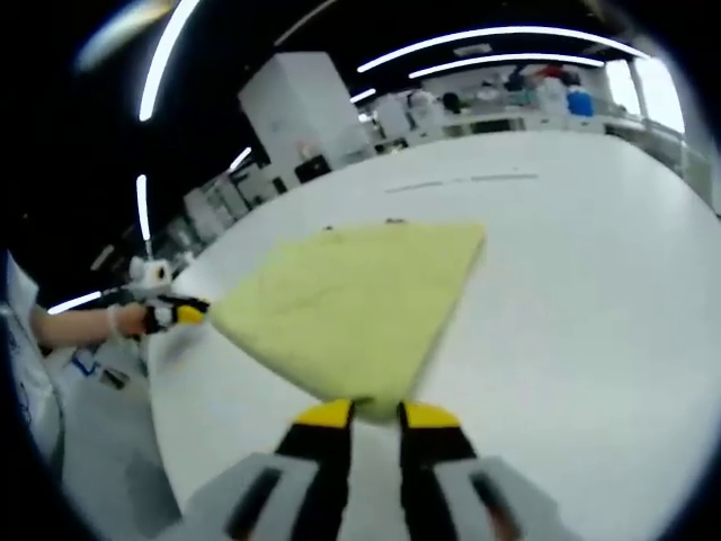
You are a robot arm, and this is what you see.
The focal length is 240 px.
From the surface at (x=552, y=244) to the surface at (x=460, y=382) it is 15.4 centimeters.
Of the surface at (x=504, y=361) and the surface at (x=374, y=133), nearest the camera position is the surface at (x=504, y=361).
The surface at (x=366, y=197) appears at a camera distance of 47.4 centimeters.
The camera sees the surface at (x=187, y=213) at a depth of 425.1 centimeters.
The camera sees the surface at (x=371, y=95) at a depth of 430.8 centimeters.
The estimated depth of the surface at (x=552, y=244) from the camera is 16.4 centimeters.
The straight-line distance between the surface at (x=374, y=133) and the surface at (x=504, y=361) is 282.2 centimeters.
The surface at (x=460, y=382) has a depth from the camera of 11.9 centimeters.
